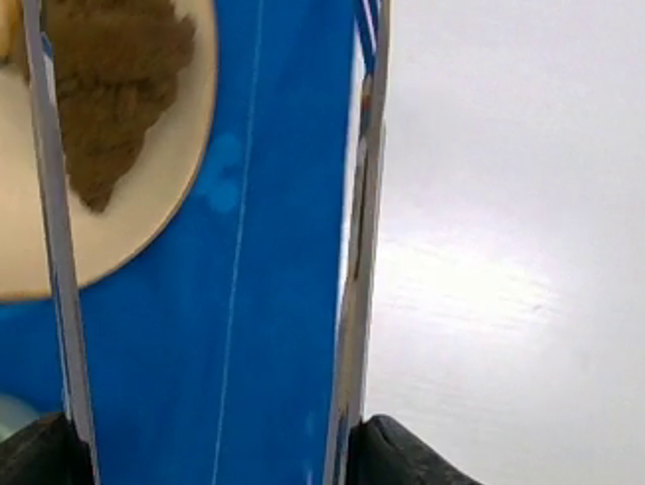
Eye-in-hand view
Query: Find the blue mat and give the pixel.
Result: (246, 353)
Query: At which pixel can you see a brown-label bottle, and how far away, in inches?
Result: not visible
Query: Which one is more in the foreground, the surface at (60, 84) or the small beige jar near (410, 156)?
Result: no small beige jar in view
